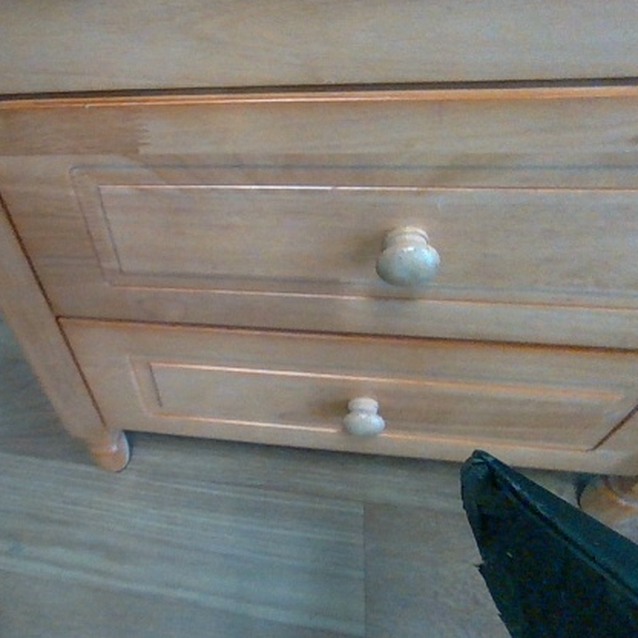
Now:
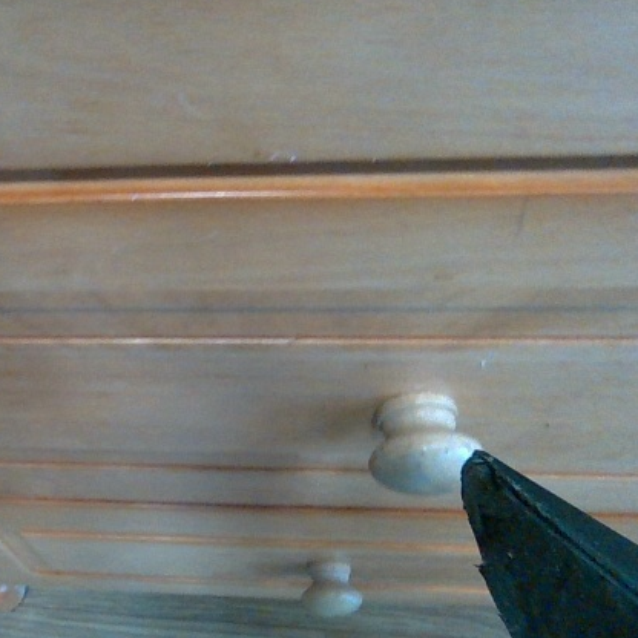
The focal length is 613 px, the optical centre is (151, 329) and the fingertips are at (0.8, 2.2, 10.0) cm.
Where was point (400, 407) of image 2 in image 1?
[395, 234]
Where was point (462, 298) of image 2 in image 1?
[420, 159]
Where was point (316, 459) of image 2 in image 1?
[350, 283]
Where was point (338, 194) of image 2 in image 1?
[353, 99]
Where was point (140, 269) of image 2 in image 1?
[259, 140]
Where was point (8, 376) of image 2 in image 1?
[178, 212]
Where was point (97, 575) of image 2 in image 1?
[194, 417]
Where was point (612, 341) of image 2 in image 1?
[505, 189]
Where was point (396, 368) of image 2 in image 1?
[391, 208]
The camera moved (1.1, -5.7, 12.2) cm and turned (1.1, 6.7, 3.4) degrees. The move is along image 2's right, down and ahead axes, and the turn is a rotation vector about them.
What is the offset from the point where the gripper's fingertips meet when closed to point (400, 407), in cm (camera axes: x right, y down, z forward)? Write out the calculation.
In image 1: (395, 234)
Lens distortion: small
With the camera's turn undone = (395, 234) rotated by (-1.1, -6.7, -3.4) degrees = (309, 238)
Shift in y = 238 - 407 = -169 px
Pixels from centre = 238 - 329 = -91 px
Depth = (focal length * move down - pixels from centre * move ahead) / shift = (613 * (-5.7) - (-91) * 12.2) / (-169) = (-3494.1 - (-1110.2)) / (-169) = -2383.9 / (-169) = 14.1 cm
Right of the camera = (x - centre x) * depth / focal length = (400 - 151) * 14.1 / 613 = 5.7 cm
Down from the camera = (y - centre y) * depth / focal length = (407 - 329) * 14.1 / 613 = 1.8 cm
From the fingertips = (right, down, depth) - fingertips = (5.7, 1.8, 14.1) - (0.8, 2.2, 10.0) = (4.9, -0.4, 4.1) cm
Between the fingers? no
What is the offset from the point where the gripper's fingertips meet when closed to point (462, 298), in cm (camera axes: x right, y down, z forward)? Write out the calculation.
In image 1: (420, 159)
Lens distortion: small
With the camera's turn undone = (420, 159) rotated by (-1.1, -6.7, -3.4) degrees = (328, 166)
Shift in x = 328 - 462 = -134 px
Pixels from centre = 328 - 151 = 177 px
Depth = (focal length * move right - pixels from centre * move ahead) / shift = (613 * 1.1 - 177 * 12.2) / (-134) = (674.3 - 2159.4) / (-134) = -1485.1 / (-134) = 11.1 cm
Right of the camera = (x - centre x) * depth / focal length = (462 - 151) * 11.1 / 613 = 5.6 cm
Down from the camera = (y - centre y) * depth / focal length = (298 - 329) * 11.1 / 613 = -0.6 cm
From the fingertips = (right, down, depth) - fingertips = (5.6, -0.6, 11.1) - (0.8, 2.2, 10.0) = (4.8, -2.8, 1.1) cm
Between the fingers? no
